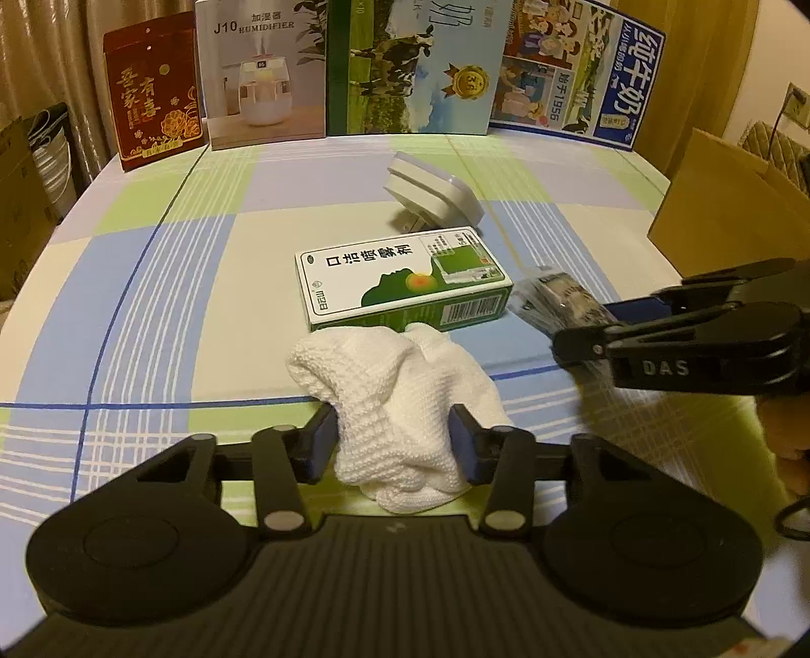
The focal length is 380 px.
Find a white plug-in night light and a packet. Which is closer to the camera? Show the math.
White plug-in night light: at (430, 195), depth ~ 23.3 cm
Packet: at (557, 298), depth ~ 20.7 cm
Comparison: 20.7 < 23.3
Answer: packet
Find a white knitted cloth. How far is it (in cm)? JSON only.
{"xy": [390, 384], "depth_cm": 13.8}
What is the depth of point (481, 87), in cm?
37.4
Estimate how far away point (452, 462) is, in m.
0.134
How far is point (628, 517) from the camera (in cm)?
5.3
